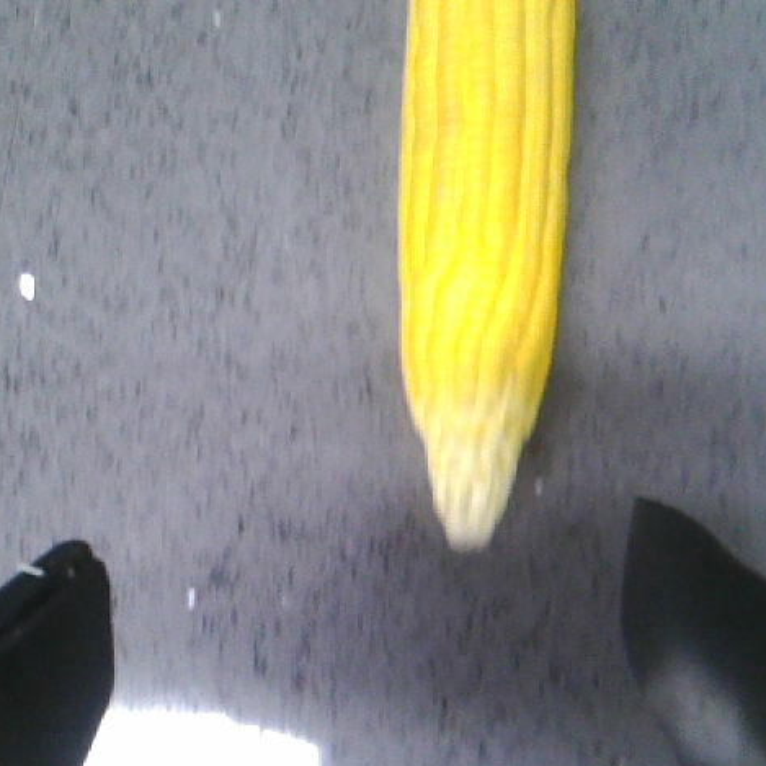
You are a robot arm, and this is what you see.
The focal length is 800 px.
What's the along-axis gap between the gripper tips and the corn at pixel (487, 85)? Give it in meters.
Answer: 0.144 m along the approach axis.
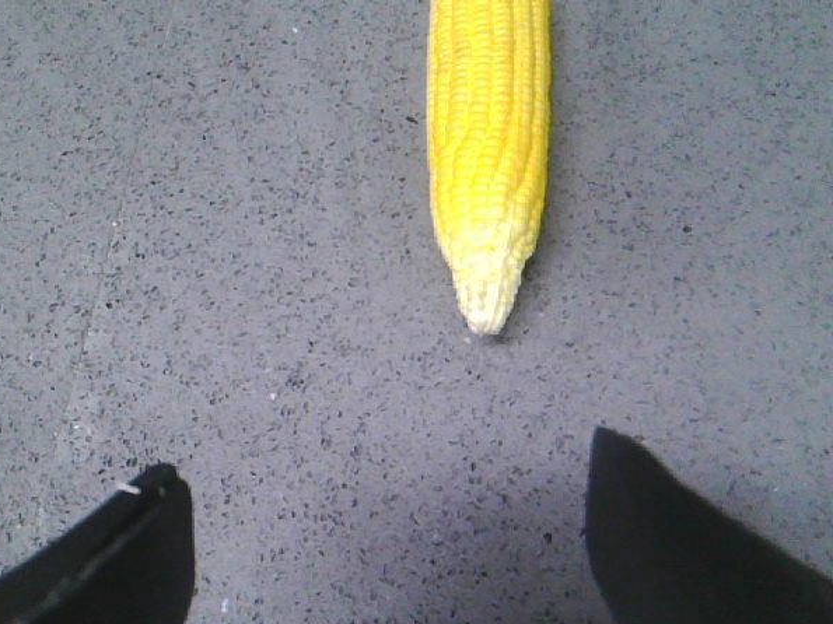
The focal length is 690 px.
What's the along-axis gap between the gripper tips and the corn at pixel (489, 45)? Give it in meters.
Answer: 0.195 m along the approach axis.
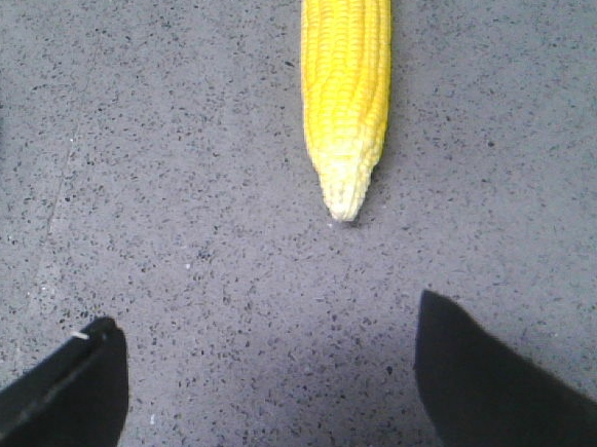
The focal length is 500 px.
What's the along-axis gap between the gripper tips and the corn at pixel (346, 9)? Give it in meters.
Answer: 0.196 m along the approach axis.
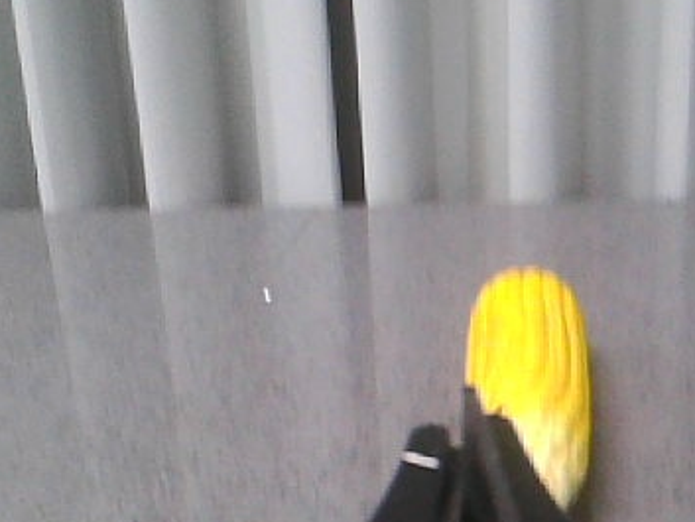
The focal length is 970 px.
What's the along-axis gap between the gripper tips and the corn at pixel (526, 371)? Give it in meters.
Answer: 0.216 m along the approach axis.
